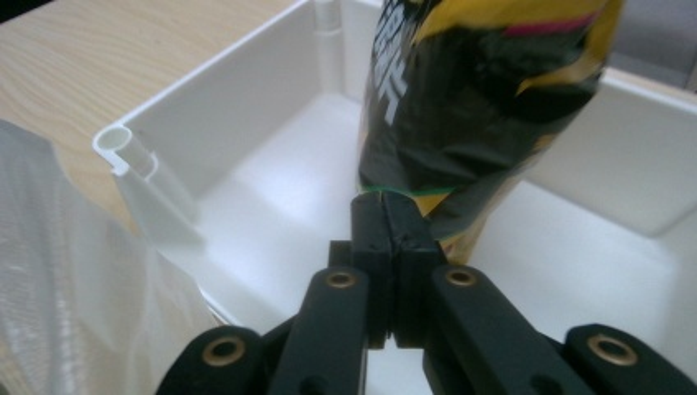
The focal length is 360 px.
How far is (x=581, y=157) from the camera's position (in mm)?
218

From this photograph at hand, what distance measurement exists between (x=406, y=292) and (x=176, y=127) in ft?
0.621

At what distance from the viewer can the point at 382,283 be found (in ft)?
0.260

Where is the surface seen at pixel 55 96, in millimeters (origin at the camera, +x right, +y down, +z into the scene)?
(-272, -95, 329)

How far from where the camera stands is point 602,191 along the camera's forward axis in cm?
22.1

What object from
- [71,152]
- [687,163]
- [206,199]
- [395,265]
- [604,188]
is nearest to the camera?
[395,265]

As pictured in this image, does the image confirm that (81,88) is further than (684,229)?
Yes

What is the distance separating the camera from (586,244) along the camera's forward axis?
229mm

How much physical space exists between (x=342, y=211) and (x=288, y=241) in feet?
0.139

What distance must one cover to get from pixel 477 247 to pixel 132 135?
211 mm

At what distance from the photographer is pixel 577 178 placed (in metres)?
0.227

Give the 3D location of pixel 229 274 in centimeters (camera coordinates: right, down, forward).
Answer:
(-7.4, 4.7, 22.2)

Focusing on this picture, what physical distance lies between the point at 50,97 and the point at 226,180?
21.1cm

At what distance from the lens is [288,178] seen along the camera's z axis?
0.870ft

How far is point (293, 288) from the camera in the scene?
217mm

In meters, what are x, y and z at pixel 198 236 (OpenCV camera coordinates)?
(-0.098, 0.025, 0.233)

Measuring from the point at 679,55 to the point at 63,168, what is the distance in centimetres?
181.9

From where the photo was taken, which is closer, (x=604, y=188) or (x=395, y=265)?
(x=395, y=265)

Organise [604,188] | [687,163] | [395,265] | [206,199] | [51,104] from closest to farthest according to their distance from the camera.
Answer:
[395,265] → [687,163] → [604,188] → [206,199] → [51,104]

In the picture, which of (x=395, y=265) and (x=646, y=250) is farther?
(x=646, y=250)

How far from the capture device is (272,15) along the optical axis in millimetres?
406

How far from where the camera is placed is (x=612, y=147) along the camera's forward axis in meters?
0.204

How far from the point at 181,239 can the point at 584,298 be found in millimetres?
245
